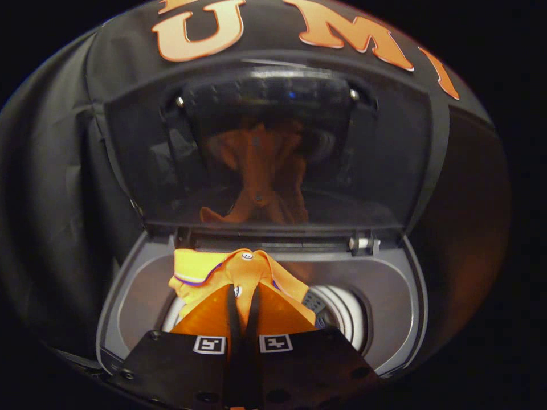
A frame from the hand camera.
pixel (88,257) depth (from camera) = 35.5 cm.
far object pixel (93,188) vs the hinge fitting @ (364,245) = Pixel (93,188).
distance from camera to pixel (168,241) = 27.9 cm.
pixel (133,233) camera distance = 63.5 cm.
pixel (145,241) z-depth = 27.2 cm.
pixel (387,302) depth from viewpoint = 19.2 cm.
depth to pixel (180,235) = 27.4 cm.
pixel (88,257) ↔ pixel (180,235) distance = 47.4 cm.
